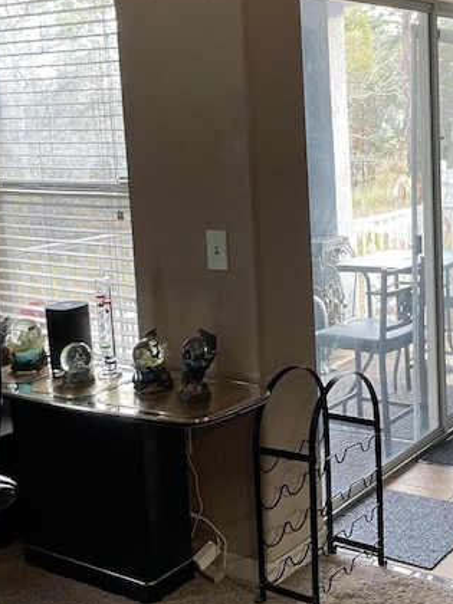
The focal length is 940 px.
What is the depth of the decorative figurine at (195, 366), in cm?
267.6
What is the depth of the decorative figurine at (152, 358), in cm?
277.7
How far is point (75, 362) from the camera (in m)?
2.88
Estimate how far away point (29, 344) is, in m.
3.05
